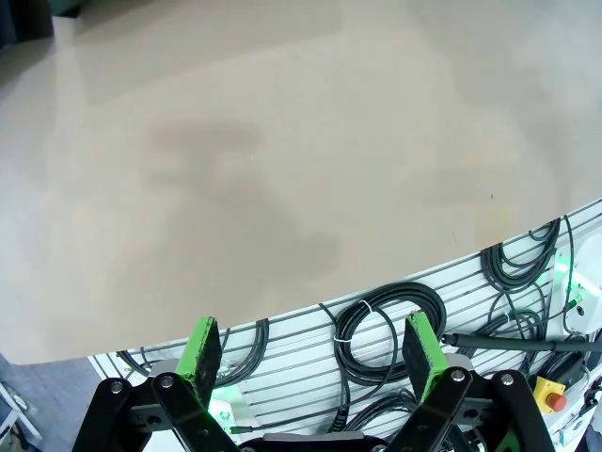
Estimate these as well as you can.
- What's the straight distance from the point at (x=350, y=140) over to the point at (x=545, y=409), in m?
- Roughly 0.728 m in a straight line.
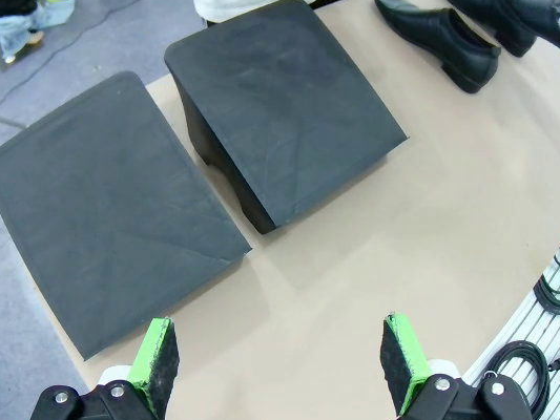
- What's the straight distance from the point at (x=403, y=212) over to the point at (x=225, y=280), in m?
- Roughly 0.251 m in a straight line.
